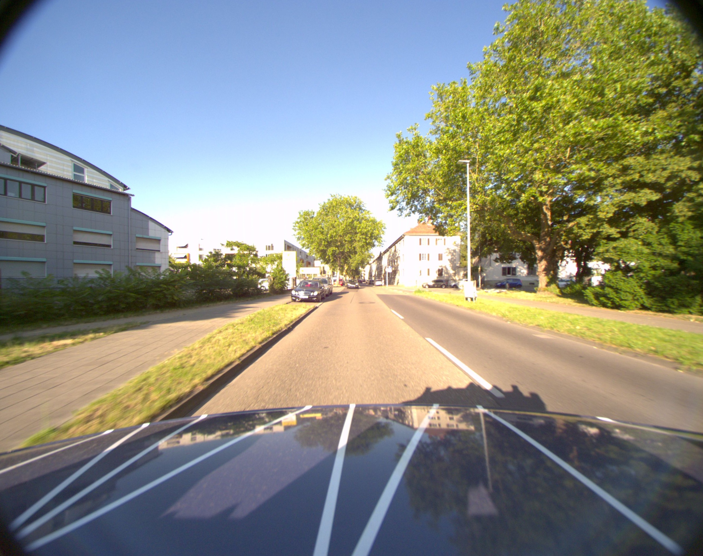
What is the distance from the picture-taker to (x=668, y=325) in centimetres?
862

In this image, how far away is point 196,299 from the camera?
42.7 feet

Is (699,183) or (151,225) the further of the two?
(151,225)

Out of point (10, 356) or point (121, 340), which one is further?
point (121, 340)

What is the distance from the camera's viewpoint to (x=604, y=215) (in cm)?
1118

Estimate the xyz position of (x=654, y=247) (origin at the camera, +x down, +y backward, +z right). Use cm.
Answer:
(-139, -1045, 1277)

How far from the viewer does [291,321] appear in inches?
352

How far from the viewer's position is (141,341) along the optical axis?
6.18 metres

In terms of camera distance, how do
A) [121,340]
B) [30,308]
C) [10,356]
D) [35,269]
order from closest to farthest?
[10,356], [121,340], [30,308], [35,269]

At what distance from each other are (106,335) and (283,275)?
15.8m

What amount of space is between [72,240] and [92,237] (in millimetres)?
1515

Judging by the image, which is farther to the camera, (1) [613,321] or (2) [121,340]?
(1) [613,321]

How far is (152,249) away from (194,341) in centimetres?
2985

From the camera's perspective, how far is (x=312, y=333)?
24.8ft

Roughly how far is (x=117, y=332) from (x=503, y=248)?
29093 millimetres

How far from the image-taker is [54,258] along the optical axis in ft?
71.2

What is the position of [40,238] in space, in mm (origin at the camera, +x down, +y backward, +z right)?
(-4200, -24478, -30945)

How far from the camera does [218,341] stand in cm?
610

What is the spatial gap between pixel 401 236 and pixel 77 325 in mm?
45821

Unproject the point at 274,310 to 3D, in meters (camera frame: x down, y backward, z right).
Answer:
(1.40, -11.46, -3.66)

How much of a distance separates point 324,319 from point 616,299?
13.0 metres

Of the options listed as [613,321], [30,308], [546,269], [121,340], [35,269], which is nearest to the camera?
[121,340]

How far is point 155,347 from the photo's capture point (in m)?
5.62
